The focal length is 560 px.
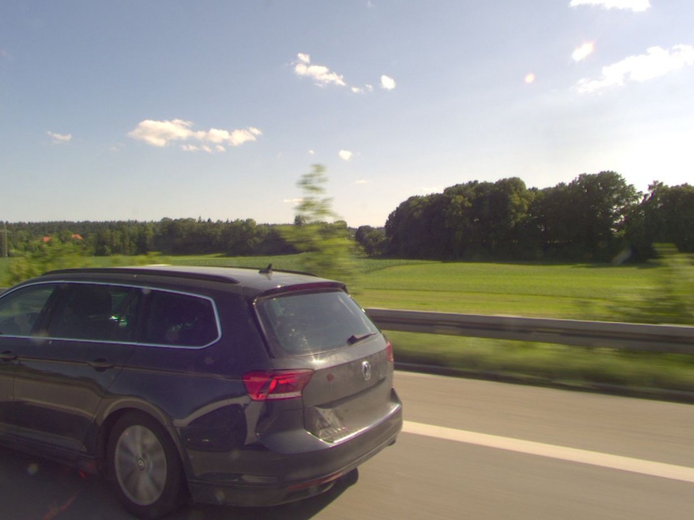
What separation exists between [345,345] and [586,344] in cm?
513

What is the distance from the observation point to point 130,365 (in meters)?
3.23

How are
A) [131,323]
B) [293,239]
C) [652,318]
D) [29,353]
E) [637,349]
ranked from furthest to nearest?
[293,239], [652,318], [637,349], [29,353], [131,323]

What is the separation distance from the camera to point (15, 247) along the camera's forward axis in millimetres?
18137

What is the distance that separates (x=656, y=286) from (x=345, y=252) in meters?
6.54

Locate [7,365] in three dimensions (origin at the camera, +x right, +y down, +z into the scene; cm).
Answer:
(-236, 70, 374)

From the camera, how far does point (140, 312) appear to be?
344cm

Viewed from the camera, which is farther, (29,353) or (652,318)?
(652,318)

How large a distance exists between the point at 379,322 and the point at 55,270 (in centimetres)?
1843

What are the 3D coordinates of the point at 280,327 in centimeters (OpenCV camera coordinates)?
(-35, 34, 286)

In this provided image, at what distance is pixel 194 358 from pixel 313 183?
10998mm

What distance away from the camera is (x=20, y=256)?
18.2m

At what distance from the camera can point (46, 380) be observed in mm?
3511

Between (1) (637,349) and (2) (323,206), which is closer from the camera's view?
(1) (637,349)

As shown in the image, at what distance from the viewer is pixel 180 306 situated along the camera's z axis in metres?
3.20

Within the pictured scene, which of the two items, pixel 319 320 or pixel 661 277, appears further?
pixel 661 277

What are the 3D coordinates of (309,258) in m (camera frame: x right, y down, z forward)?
(-0.95, -0.05, 13.81)

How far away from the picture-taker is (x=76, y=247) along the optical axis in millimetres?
19187

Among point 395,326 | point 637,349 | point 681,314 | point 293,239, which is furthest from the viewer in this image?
point 293,239

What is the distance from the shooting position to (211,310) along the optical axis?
3066 millimetres

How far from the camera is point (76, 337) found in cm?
336

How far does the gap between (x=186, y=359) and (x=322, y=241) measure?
1111cm

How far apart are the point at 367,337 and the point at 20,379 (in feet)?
8.20
